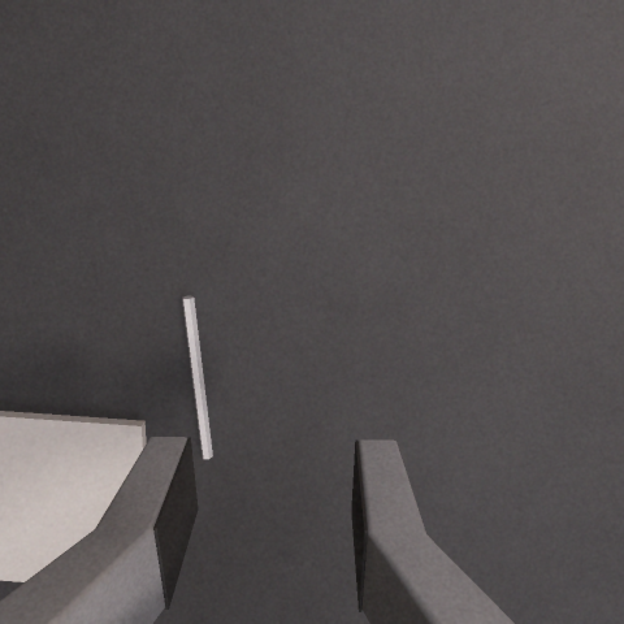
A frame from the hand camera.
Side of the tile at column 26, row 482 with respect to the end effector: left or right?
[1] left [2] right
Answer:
1
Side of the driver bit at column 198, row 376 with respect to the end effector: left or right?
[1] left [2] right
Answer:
1
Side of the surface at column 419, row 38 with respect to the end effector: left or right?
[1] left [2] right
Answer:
2
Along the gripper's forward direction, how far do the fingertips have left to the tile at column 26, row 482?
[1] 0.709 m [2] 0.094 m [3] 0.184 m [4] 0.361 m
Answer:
2
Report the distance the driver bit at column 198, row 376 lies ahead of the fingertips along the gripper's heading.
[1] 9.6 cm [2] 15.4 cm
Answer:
1
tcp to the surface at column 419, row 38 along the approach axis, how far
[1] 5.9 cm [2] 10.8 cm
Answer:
2
